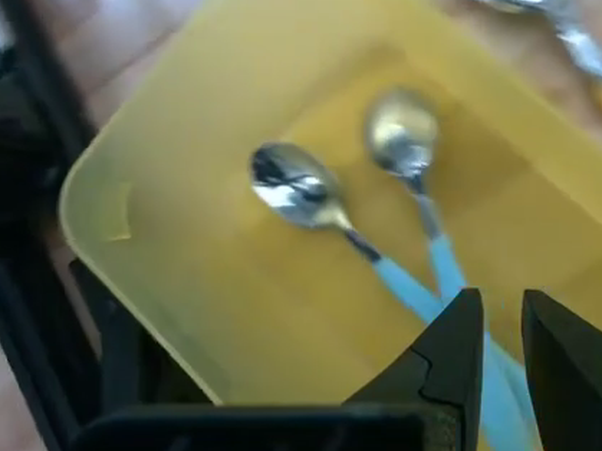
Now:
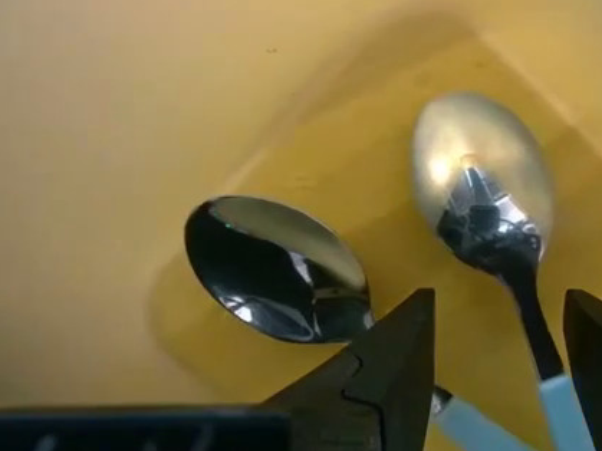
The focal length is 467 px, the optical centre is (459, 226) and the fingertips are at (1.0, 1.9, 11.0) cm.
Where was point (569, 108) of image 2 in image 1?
[457, 91]
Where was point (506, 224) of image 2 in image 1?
[415, 158]
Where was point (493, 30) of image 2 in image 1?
[412, 50]
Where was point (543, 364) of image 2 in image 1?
[429, 231]
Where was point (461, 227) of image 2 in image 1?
[392, 160]
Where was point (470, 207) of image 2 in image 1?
[397, 151]
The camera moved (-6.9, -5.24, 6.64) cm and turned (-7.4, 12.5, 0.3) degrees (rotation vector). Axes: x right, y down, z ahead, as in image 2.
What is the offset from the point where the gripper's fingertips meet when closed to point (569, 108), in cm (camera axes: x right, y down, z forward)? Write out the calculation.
Same point in image 1: (457, 91)
Lens distortion: small
Corrected for the turn = (457, 91) rotated by (7.4, -12.5, -0.3) degrees = (350, 18)
Parallax in x = 350 - 569 = -219 px
Pixels from centre = 350 - 459 = -109 px
Depth = (focal length * move right - pixels from centre * move ahead) / parallax = (467 * (-6.9) - (-109) * 6.64) / (-219) = (-3222.3 - (-723.76)) / (-219) = -2498.54 / (-219) = 11.4 cm
Right of the camera = (x - centre x) * depth / focal length = (569 - 459) * 11.4 / 467 = 2.7 cm
Down from the camera = (y - centre y) * depth / focal length = (108 - 226) * 11.4 / 467 = -2.9 cm
From the fingertips = (right, down, depth) - fingertips = (2.7, -2.9, 11.4) - (1.0, 1.9, 11.0) = (1.7, -4.8, 0.4) cm
Is that point where the fingertips would close? no
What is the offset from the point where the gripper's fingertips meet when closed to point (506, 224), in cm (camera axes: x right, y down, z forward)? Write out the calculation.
Same point in image 1: (415, 158)
Lens distortion: small
Corrected for the turn = (415, 158) rotated by (7.4, -12.5, -0.3) degrees = (305, 90)
Parallax in x = 305 - 506 = -201 px
Pixels from centre = 305 - 459 = -154 px
Depth = (focal length * move right - pixels from centre * move ahead) / parallax = (467 * (-6.9) - (-154) * 6.64) / (-201) = (-3222.3 - (-1022.56)) / (-201) = -2199.74 / (-201) = 10.9 cm
Right of the camera = (x - centre x) * depth / focal length = (506 - 459) * 10.9 / 467 = 1.1 cm
Down from the camera = (y - centre y) * depth / focal length = (224 - 226) * 10.9 / 467 = 0.0 cm
From the fingertips = (right, down, depth) - fingertips = (1.1, 0.0, 10.9) - (1.0, 1.9, 11.0) = (0.1, -1.9, -0.1) cm
Is that point where the fingertips would close? no
